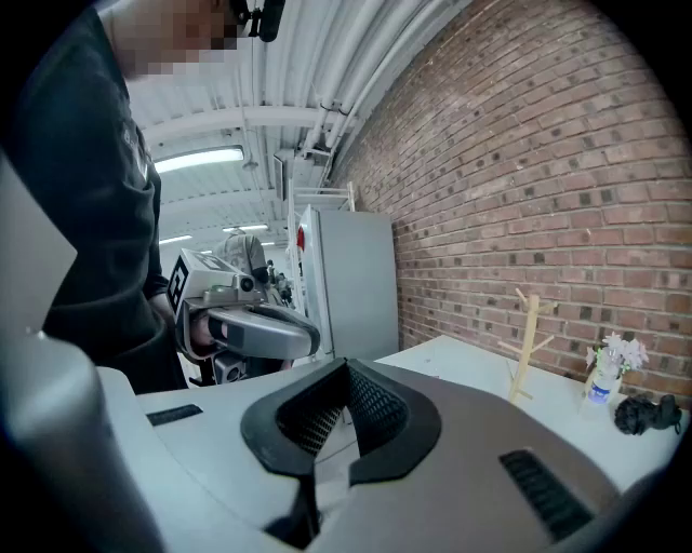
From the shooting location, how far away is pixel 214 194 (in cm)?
261.8

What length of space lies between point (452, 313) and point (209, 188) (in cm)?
404.7

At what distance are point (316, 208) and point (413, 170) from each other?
25.58 inches

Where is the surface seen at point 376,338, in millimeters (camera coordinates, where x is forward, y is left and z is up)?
(1035, -205, -397)

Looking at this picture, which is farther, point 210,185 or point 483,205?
point 210,185

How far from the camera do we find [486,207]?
52.9cm

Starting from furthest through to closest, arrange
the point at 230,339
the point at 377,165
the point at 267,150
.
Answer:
the point at 267,150 → the point at 377,165 → the point at 230,339

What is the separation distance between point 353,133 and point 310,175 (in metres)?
0.916

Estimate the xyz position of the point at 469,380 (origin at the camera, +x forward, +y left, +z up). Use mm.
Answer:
(435, -434, -358)

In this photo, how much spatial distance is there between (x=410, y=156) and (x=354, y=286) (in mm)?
909

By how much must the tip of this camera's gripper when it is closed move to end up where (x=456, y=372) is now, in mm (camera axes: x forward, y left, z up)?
(393, -427, -301)

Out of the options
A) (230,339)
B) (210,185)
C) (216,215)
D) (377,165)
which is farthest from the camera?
(216,215)

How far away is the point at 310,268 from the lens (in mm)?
926

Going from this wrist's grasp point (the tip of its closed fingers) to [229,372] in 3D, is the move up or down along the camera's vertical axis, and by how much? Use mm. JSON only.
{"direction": "down", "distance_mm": 50}

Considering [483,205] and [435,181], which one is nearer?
[483,205]

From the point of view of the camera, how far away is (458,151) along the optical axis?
0.567 meters

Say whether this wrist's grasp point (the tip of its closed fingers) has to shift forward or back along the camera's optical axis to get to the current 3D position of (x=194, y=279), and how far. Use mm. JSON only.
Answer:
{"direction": "forward", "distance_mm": 21}

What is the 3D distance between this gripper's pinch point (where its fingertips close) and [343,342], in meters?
0.900

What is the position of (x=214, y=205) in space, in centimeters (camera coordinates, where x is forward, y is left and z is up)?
(275.8, 278.9, 155.6)

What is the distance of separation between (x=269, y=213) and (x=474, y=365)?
13.858 ft

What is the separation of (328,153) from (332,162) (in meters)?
0.585

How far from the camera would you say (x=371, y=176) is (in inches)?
51.42

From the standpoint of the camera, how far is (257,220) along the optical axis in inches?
154.39

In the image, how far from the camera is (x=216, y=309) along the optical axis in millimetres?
138

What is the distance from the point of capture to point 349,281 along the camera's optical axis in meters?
0.949

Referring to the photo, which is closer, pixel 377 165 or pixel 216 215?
pixel 377 165

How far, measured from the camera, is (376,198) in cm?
128.3
